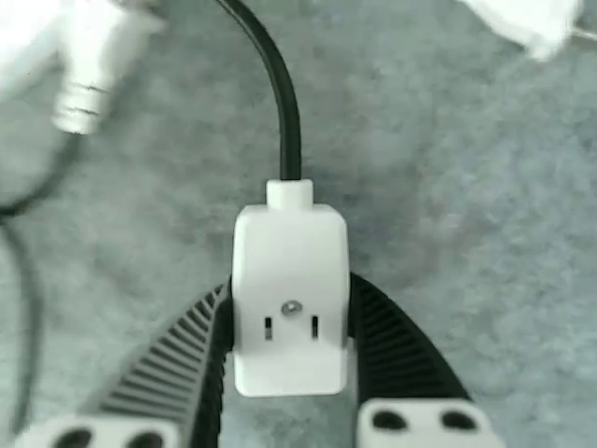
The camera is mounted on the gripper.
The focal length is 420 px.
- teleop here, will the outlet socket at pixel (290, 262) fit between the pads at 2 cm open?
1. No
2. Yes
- 1
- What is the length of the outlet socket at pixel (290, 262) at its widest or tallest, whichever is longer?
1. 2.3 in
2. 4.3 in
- 1
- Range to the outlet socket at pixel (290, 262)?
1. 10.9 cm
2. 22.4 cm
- 1
